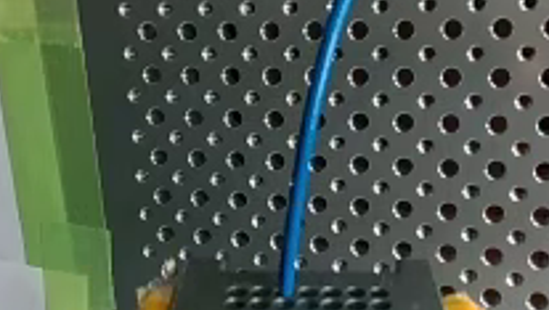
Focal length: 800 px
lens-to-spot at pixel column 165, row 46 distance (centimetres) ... 37.7
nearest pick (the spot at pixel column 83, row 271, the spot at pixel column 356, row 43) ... spot at pixel column 356, row 43
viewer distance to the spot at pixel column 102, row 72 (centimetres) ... 39.0
